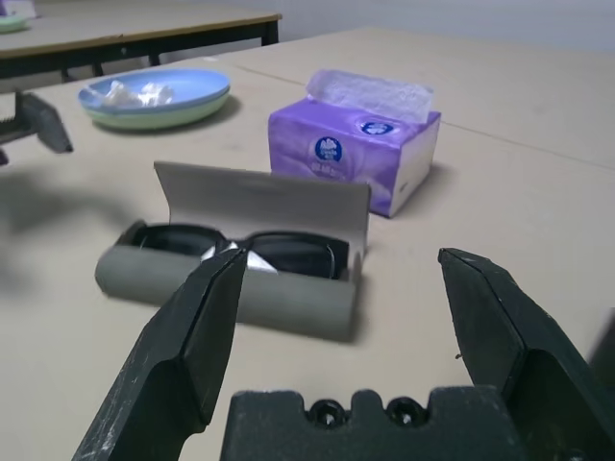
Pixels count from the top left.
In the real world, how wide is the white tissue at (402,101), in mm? The white tissue at (402,101) is roughly 26 mm across.
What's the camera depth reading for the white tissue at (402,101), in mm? The white tissue at (402,101) sits 298 mm from the camera.
